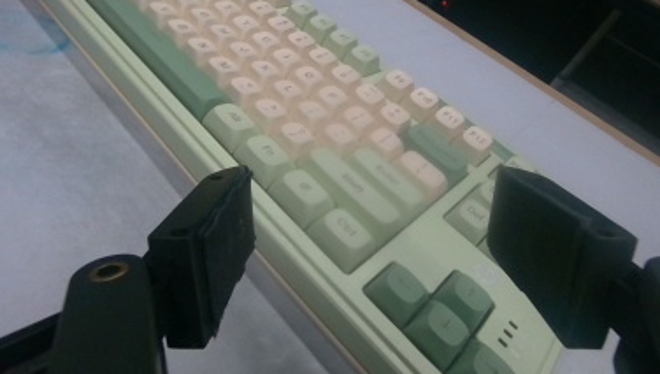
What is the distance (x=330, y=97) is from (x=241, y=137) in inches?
2.25

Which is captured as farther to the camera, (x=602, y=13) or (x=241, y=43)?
(x=602, y=13)

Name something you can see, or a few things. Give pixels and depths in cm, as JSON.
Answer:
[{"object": "arrow keys", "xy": [436, 308], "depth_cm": 12.9}]

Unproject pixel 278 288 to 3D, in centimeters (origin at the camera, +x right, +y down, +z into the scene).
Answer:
(-2.0, 4.0, 14.9)

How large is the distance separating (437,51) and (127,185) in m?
0.320

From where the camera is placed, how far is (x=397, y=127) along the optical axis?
194mm

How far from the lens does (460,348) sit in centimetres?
12.5

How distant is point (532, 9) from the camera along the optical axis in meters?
1.448

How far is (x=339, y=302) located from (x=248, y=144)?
73mm

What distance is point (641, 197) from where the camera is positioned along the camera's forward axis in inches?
11.80

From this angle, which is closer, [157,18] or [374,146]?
[374,146]

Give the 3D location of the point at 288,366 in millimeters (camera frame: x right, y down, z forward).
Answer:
(-14, 61, 131)

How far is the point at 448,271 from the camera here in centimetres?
15.0

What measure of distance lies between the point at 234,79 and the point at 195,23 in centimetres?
5.8

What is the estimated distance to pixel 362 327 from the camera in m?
0.128

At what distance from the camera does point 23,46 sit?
19.6 centimetres

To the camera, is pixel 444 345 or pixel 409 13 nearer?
pixel 444 345

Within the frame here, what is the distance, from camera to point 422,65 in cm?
33.9
